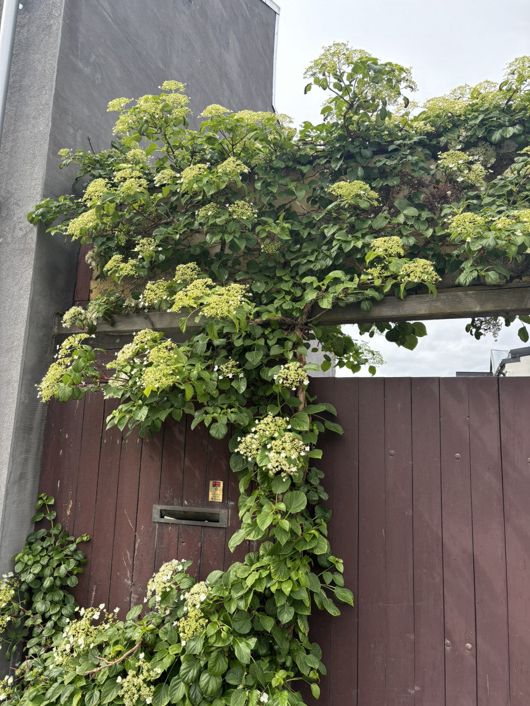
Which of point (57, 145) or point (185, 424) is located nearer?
point (185, 424)

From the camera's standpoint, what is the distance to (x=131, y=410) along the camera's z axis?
2.03 m

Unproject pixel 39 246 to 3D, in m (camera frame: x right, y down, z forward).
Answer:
(-1.28, -0.61, 2.57)

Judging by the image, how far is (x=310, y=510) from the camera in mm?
2014

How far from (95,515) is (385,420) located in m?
1.56

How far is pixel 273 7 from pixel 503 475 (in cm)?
708

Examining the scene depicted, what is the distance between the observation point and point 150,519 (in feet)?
7.35

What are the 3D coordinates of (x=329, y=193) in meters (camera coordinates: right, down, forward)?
(0.32, -0.78, 2.21)

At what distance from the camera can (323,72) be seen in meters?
2.03

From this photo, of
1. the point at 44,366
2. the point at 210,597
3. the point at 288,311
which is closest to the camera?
the point at 210,597

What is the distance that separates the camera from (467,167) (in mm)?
2012

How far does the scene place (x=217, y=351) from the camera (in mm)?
2092

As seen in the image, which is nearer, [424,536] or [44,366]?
[424,536]

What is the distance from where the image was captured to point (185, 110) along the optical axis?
2.37 meters

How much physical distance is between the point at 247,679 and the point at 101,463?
127cm

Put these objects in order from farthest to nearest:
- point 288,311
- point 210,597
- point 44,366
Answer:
point 44,366 > point 288,311 > point 210,597

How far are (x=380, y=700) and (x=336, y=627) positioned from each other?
31cm

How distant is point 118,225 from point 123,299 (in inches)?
17.6

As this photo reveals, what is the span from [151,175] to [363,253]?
4.25ft

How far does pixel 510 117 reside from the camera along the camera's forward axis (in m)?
2.00

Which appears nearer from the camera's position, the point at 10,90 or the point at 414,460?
the point at 414,460

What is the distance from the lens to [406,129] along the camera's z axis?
2.14 m

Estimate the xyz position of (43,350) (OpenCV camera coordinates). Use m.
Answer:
(-1.26, -0.02, 2.57)
